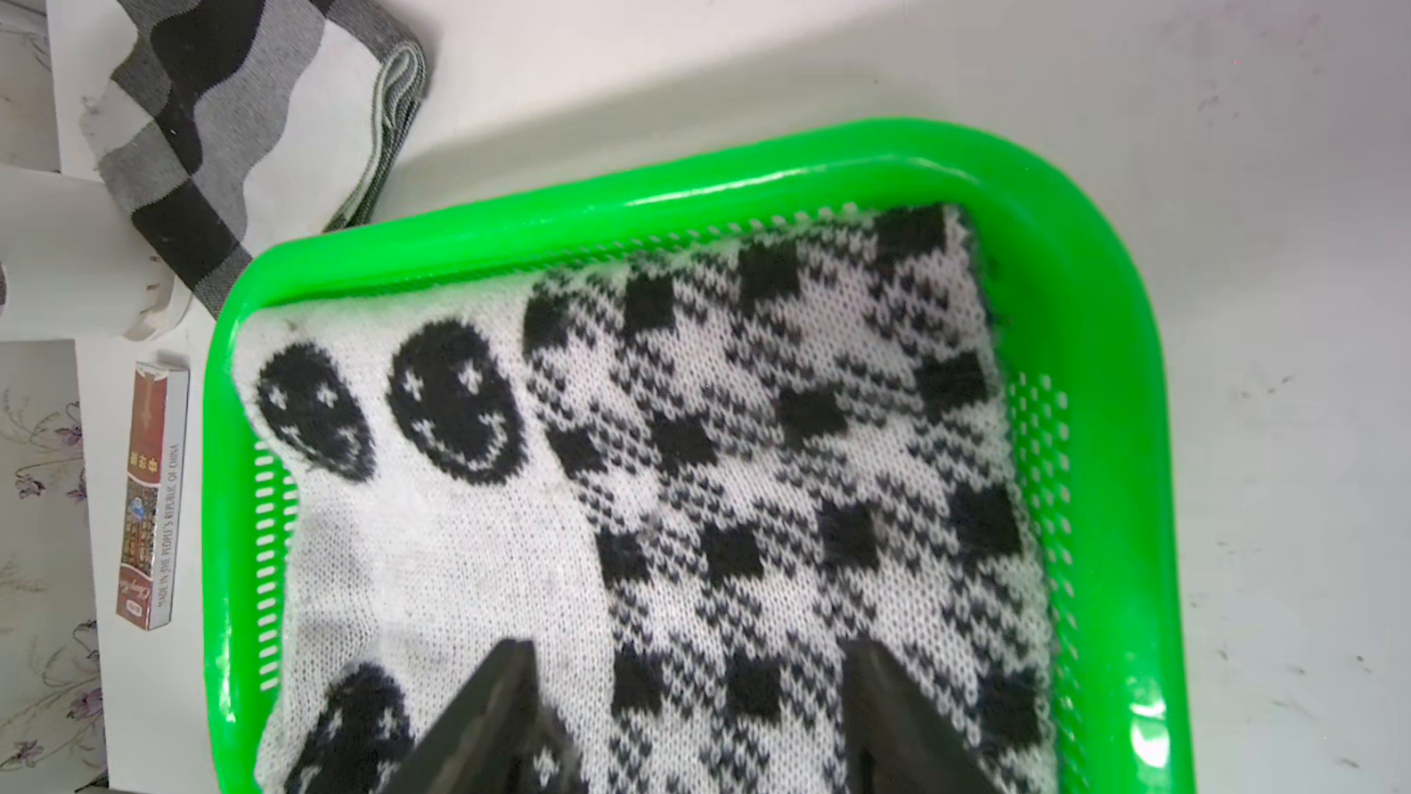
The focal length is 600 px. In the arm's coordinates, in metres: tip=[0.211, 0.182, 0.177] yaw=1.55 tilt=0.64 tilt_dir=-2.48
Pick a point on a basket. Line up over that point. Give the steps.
Basket: pixel (1113, 356)
Going straight down, the gripper lands at: (814, 515)
Gap right in the picture ≈ 0.074 m
Gap up in the picture ≈ 0.047 m
Picture right, in the arm's axes = (cos(yaw), sin(yaw)) = (cos(1.55), sin(1.55)) = (0.021, 1.000)
Picture up, in the arm's axes = (-sin(yaw), cos(yaw)) = (-1.000, 0.021)
Move = gap right * picture right + gap up * picture up = 0.074 * (0.021, 1.000) + 0.047 * (-1.000, 0.021) = (-0.045, 0.075) m
Target = tip + move = (0.211, 0.182) + (-0.045, 0.075) = (0.166, 0.257) m
Distance to move = sqrt((-0.045)^2 + 0.075^2) = 0.087 m
Already lined up (within 0.02 m)? 0.087 >= 0.02, so no
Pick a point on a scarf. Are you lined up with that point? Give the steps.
Scarf: pixel (651, 495)
Going straight down, the gripper lands at: (814, 515)
Gap right in the picture ≈ -0.051 m
Gap up in the picture ≈ 0.003 m
Picture right, in the arm's axes = (cos(yaw), sin(yaw)) = (cos(1.55), sin(1.55)) = (0.021, 1.000)
Picture up, in the arm's axes = (-sin(yaw), cos(yaw)) = (-1.000, 0.021)
Move = gap right * picture right + gap up * picture up = -0.051 * (0.021, 1.000) + 0.003 * (-1.000, 0.021) = (-0.004, -0.051) m
Target = tip + move = (0.211, 0.182) + (-0.004, -0.051) = (0.207, 0.131) m
Distance to move = sqrt((-0.004)^2 + (-0.051)^2) = 0.051 m
Lined up (within 0.02 m)? 0.051 >= 0.02, so no
